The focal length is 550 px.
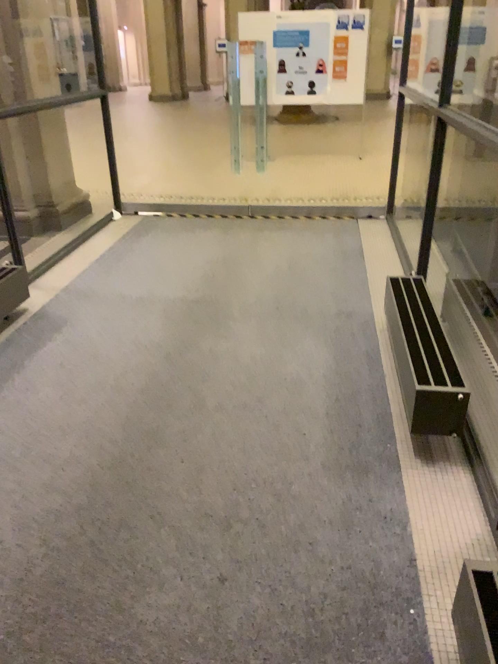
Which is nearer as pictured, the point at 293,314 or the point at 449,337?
the point at 449,337

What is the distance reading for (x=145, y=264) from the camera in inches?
166

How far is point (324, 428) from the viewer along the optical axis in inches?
92.4

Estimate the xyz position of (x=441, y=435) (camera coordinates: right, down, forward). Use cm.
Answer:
(78, 45, 222)

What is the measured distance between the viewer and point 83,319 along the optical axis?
337 centimetres

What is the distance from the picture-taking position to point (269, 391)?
261cm

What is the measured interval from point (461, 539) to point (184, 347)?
1719 millimetres

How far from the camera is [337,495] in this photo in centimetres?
199

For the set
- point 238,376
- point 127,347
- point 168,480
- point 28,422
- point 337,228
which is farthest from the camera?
point 337,228

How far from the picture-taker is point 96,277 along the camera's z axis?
3996 millimetres

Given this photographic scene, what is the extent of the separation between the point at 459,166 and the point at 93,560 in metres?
3.85

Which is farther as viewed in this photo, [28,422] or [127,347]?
[127,347]

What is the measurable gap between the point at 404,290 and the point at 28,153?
3.73 m

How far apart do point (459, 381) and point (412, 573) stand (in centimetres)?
78

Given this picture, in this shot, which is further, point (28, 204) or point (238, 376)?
point (28, 204)

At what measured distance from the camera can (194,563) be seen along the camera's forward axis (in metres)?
1.74

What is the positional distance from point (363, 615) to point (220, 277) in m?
2.69

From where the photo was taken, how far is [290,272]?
4004 mm

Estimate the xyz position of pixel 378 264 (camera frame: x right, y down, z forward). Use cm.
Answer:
(97, -45, 409)

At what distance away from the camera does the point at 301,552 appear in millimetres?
1767

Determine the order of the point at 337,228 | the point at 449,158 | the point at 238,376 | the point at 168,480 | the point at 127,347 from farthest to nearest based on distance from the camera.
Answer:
the point at 337,228 > the point at 449,158 > the point at 127,347 > the point at 238,376 > the point at 168,480

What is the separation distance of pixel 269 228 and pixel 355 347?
2236 millimetres

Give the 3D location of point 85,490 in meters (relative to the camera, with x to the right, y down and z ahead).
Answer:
(-0.60, 0.61, 2.04)
